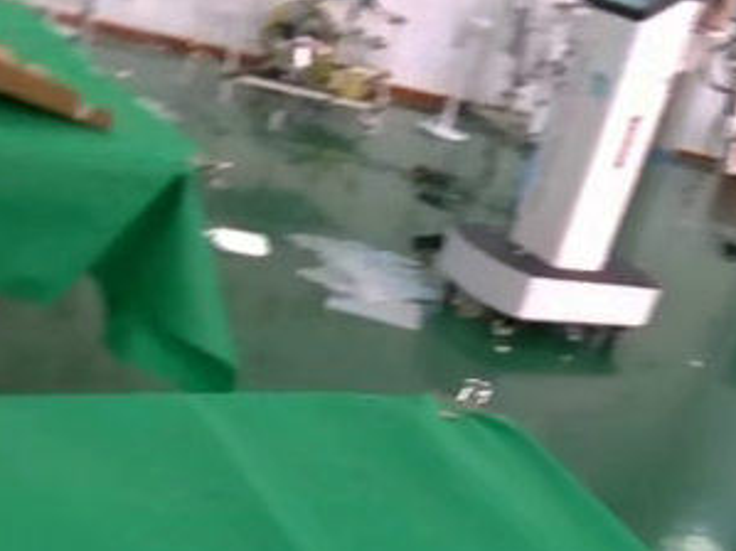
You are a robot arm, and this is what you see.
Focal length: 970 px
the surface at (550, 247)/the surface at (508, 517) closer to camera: The surface at (508, 517)
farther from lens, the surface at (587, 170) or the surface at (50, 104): The surface at (587, 170)
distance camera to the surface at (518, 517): 0.73 m
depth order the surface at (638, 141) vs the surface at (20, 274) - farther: The surface at (638, 141)
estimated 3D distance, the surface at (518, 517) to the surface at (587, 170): 2.31 m
